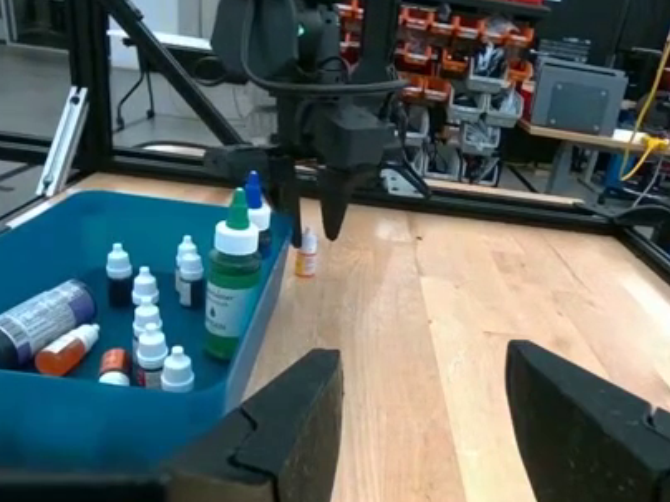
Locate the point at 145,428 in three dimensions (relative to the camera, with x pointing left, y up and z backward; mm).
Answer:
(84, -79, -242)

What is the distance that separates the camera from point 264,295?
35.6 centimetres

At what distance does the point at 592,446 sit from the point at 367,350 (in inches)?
13.32

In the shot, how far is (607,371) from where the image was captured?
40.8cm

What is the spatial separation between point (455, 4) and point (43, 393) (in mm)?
2199

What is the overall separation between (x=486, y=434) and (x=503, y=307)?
0.188m

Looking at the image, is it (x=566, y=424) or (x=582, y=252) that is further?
(x=582, y=252)

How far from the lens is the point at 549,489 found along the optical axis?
0.083m

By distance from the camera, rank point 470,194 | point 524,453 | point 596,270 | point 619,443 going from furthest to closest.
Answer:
point 470,194 > point 596,270 > point 524,453 > point 619,443

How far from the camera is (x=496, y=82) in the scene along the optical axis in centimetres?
212.0

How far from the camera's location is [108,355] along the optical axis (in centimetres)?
33.7

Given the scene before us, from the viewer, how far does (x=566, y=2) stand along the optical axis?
342.0 cm

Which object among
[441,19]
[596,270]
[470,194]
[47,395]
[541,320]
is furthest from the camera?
[441,19]

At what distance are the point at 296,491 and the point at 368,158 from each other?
37.1cm

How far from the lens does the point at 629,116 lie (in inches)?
102.26

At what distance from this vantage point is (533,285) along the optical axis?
0.546 m

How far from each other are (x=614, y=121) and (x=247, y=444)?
241.2 centimetres

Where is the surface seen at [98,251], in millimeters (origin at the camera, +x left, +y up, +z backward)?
(198, -1, -468)

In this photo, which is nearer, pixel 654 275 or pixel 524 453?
pixel 524 453

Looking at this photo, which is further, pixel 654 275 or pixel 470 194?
pixel 470 194

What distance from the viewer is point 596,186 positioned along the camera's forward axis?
3.863 meters

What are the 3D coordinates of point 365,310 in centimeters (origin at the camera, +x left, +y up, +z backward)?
(-2.7, -5.2, -46.2)

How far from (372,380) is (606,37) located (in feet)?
12.652
